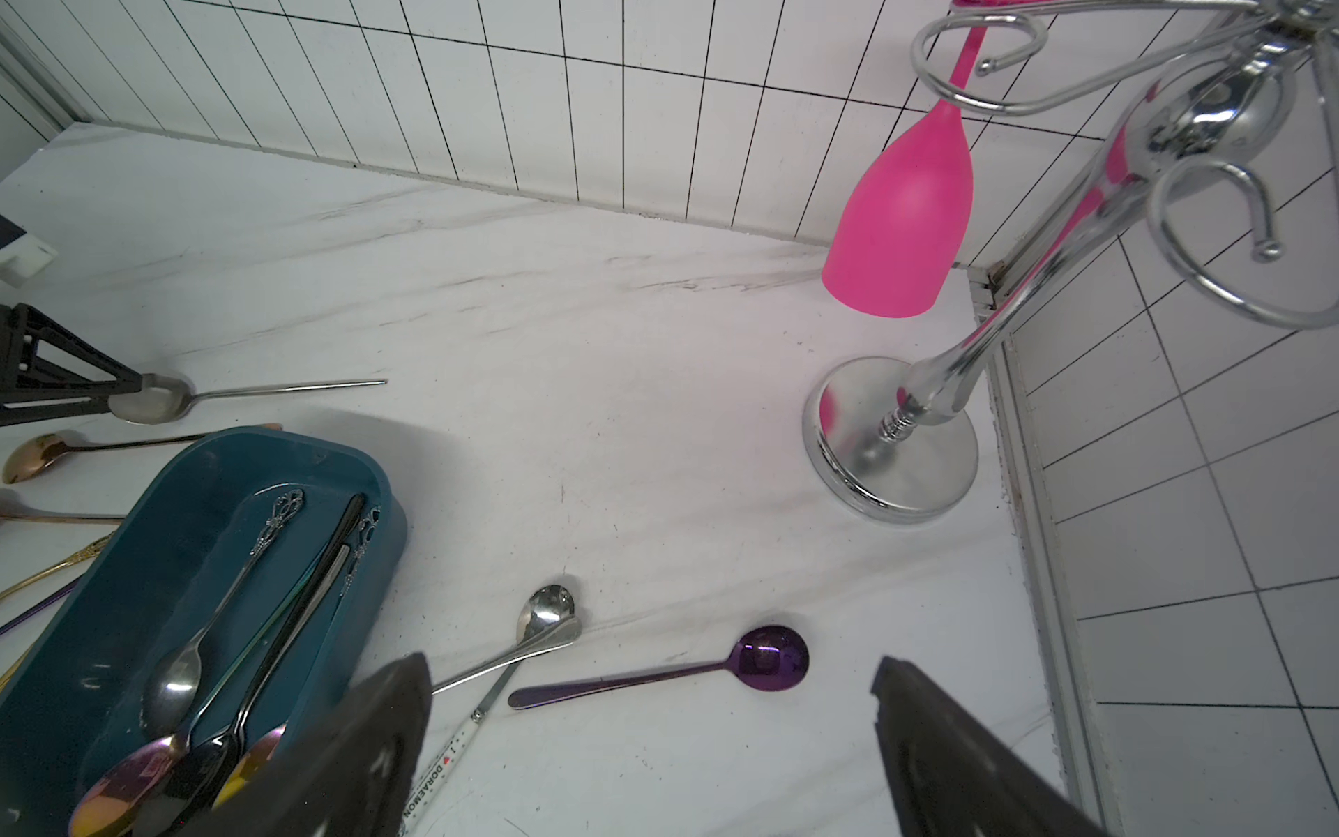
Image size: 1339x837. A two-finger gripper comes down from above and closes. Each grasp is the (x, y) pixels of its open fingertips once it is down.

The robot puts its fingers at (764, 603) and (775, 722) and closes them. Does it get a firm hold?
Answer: Yes

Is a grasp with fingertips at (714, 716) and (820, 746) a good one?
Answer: No

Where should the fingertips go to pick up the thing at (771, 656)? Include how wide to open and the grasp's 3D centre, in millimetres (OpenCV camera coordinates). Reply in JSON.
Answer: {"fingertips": [[762, 613], [768, 710]], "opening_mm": 59, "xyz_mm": [82, 161, 335]}

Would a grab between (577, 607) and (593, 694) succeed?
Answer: No

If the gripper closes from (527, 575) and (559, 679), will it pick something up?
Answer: Yes

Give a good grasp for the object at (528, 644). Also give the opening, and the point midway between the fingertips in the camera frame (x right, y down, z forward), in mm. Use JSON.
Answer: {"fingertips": [[538, 569], [556, 679]], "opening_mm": 73, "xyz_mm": [-76, 138, 343]}

